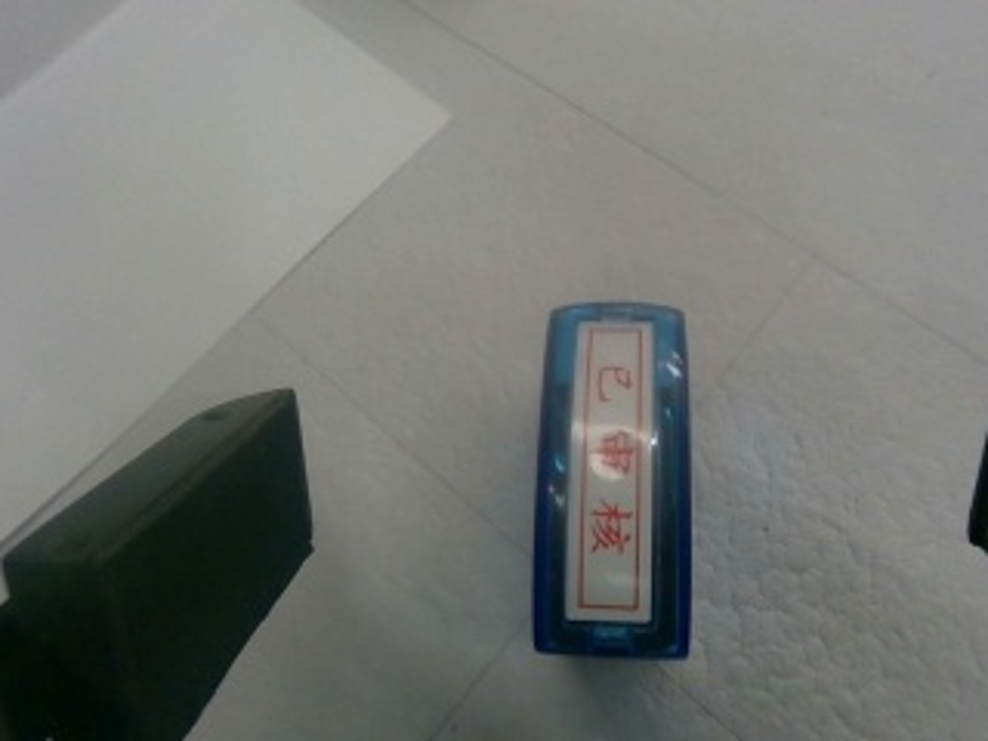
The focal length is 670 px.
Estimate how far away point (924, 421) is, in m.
0.14
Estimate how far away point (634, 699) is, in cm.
12.7
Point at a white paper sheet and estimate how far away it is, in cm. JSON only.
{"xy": [165, 168], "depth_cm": 17.5}
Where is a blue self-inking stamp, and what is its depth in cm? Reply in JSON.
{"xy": [612, 557], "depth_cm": 8.0}
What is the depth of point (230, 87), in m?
0.18
